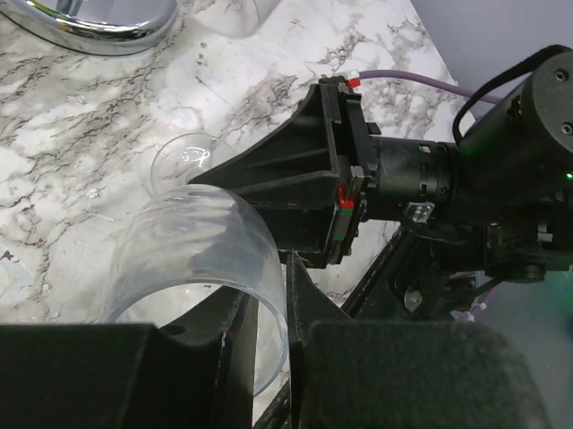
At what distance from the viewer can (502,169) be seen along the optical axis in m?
0.18

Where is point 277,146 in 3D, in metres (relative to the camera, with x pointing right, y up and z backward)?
(-0.007, 0.043, -0.207)

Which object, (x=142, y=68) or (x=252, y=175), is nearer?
(x=252, y=175)

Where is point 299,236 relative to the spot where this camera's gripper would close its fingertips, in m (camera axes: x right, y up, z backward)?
(0.013, 0.008, -0.068)

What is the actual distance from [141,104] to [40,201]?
10.2 cm

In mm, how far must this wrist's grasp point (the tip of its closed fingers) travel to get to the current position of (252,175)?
63

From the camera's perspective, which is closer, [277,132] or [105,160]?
[277,132]

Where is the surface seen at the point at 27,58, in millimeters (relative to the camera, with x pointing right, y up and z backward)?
(-176, 108, -234)

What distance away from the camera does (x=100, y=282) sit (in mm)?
236

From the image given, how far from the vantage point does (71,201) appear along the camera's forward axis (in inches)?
9.22

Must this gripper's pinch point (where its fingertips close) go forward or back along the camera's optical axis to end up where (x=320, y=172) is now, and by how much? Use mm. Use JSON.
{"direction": "forward", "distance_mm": 27}

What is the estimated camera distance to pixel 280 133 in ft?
0.69

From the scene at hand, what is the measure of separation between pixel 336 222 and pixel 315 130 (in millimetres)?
59

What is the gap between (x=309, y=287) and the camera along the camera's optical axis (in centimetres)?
10.6

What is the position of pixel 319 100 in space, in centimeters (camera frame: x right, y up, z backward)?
(1.9, 7.8, -22.9)

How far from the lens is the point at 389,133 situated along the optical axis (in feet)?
1.44

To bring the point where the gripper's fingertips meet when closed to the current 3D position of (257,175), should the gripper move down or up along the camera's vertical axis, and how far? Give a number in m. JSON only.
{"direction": "up", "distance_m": 0.043}

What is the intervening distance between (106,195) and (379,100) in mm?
336

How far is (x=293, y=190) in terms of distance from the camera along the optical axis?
18.0 cm

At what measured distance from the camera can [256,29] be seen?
34.8 cm

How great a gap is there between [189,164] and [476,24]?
1.653ft

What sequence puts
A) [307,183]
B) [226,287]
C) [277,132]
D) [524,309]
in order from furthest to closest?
[524,309] > [277,132] > [307,183] > [226,287]

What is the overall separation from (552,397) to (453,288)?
31.7 cm

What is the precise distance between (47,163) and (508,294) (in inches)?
23.55

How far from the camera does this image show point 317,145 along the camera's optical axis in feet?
0.69

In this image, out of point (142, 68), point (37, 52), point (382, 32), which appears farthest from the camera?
point (382, 32)
